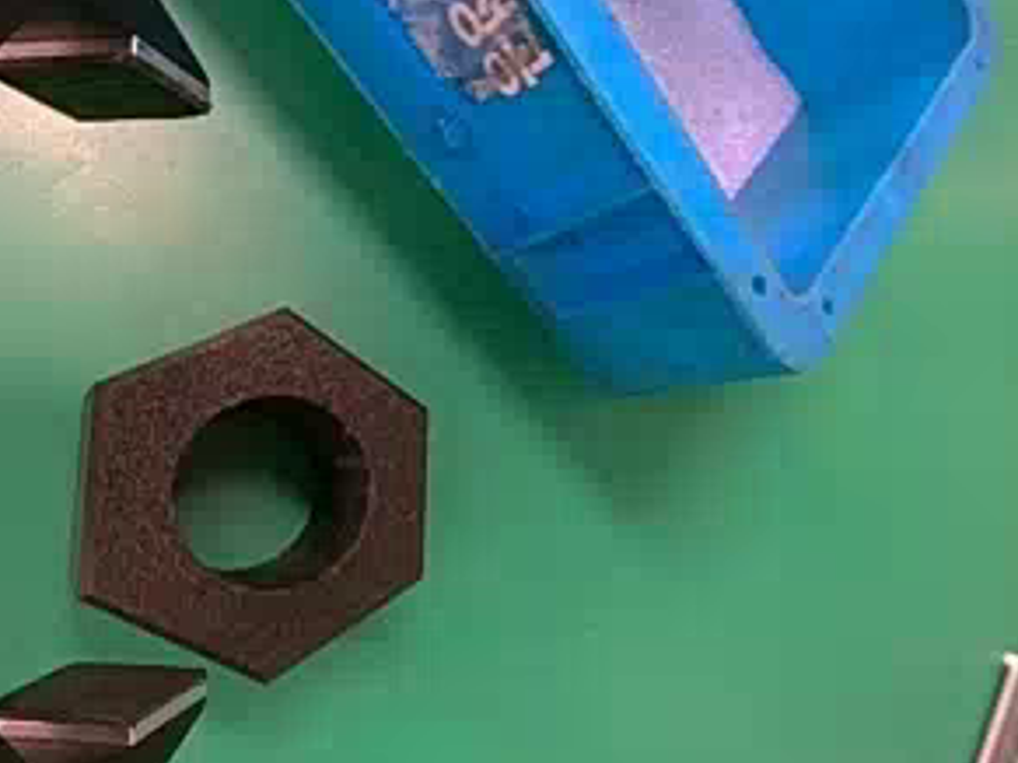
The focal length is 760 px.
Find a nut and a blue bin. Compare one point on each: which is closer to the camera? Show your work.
Nut: pixel (134, 491), depth ≈ 17.8 cm
Blue bin: pixel (599, 257), depth ≈ 25.5 cm
Depths: 17.8 < 25.5
Closer to the camera: nut
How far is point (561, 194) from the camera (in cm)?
25.8
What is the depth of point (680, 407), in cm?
35.2
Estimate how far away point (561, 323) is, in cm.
29.0
